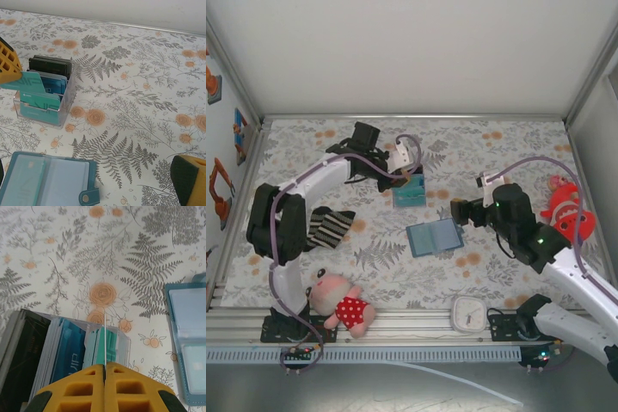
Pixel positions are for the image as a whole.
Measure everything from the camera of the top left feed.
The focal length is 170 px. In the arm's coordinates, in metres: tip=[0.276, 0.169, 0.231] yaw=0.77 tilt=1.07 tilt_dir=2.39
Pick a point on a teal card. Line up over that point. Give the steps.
Teal card: at (29, 81)
Going straight down, the gripper lands at: (99, 199)
Gap right in the image ~ -0.107 m
Gap up in the image ~ 0.166 m
Image right, in the arm's axes = (cos(yaw), sin(yaw)) = (cos(0.77), sin(0.77)) = (0.718, 0.696)
Image up, in the arm's axes = (-sin(yaw), cos(yaw)) = (-0.696, 0.718)
Move = gap right * image right + gap up * image up = -0.107 * (0.718, 0.696) + 0.166 * (-0.696, 0.718) = (-0.192, 0.045) m
Goal = tip + move = (0.276, 0.169) + (-0.192, 0.045) = (0.084, 0.214) m
Distance to move = sqrt((-0.192)**2 + 0.045**2) = 0.197 m
Lined up before moving (within 0.02 m)? 0.197 >= 0.02, so no
